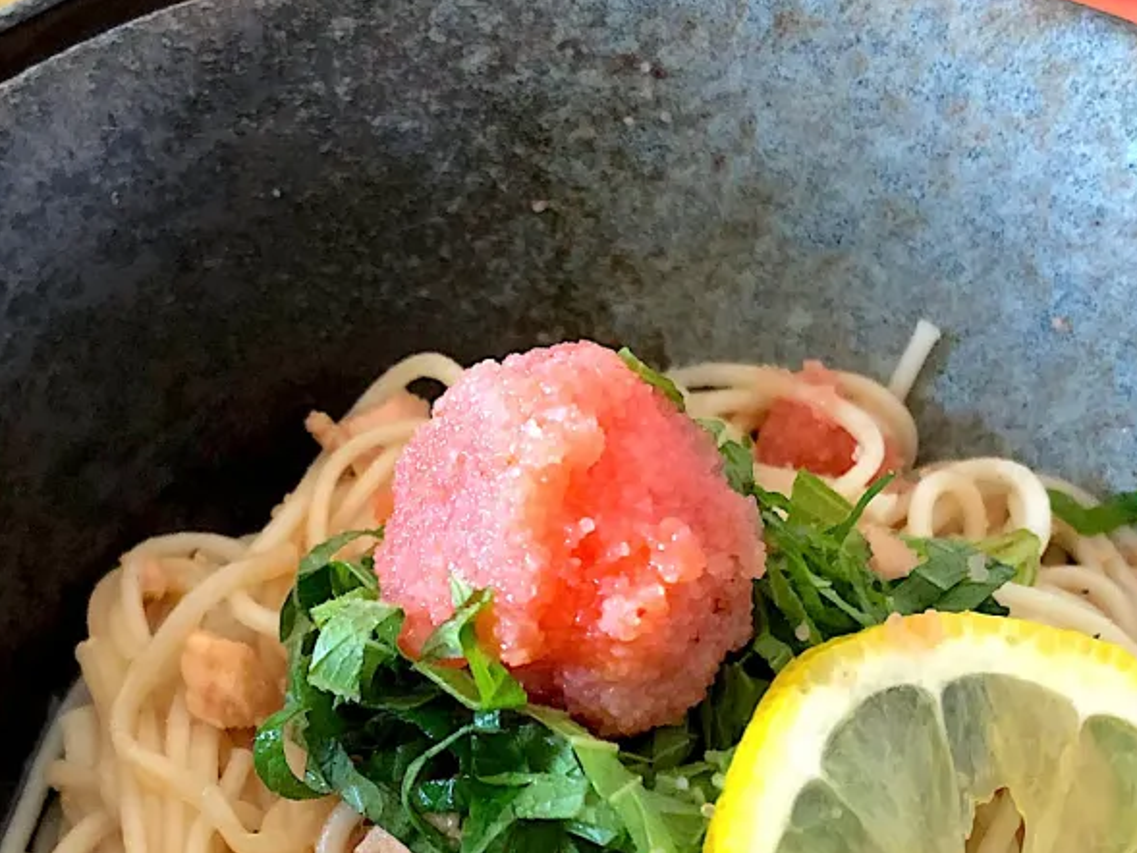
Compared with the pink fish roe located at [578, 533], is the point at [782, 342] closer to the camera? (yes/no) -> no
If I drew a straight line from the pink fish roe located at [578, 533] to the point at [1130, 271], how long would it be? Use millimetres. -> 61 millimeters
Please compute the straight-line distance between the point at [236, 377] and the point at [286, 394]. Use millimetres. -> 7 millimeters
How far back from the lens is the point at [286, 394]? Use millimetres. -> 265 millimeters
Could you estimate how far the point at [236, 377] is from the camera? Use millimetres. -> 261 millimeters
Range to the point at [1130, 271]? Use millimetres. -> 244 millimeters
